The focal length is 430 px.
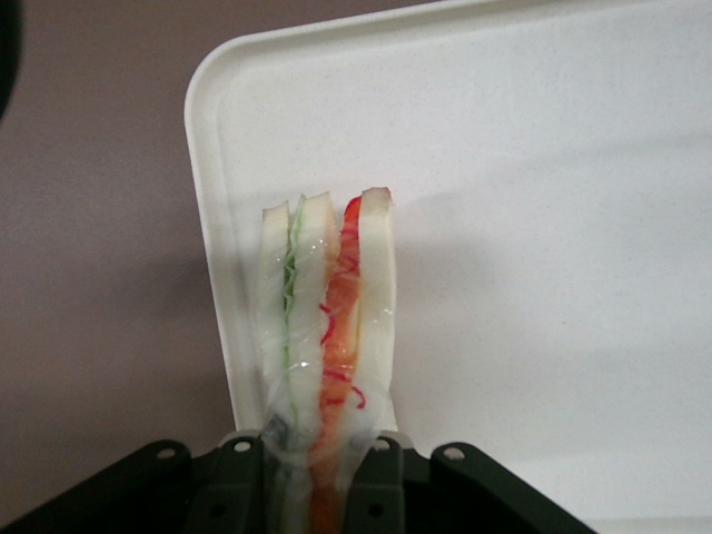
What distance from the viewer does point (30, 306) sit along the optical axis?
23.2 centimetres

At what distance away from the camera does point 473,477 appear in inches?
3.99

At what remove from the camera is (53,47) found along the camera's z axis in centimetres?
20.9

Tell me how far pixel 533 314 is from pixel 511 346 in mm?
19

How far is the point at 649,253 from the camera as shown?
0.193 m

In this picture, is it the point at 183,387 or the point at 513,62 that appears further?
the point at 183,387

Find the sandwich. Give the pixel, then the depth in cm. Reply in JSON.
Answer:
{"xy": [328, 322], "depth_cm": 14.4}

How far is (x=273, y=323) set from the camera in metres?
0.152

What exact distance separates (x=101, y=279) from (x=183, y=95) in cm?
10.4

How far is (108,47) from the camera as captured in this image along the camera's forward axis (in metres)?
0.207

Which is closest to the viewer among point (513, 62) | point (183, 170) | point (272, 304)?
point (272, 304)

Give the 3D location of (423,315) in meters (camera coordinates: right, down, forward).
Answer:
(0.031, 0.020, 0.207)

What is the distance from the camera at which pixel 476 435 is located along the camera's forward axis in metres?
0.213

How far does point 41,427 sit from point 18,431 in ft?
0.048

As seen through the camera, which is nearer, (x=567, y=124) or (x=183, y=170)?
(x=567, y=124)

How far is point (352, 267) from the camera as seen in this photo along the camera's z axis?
157 millimetres

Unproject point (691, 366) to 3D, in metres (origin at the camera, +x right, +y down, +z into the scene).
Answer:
(0.154, 0.044, 0.199)
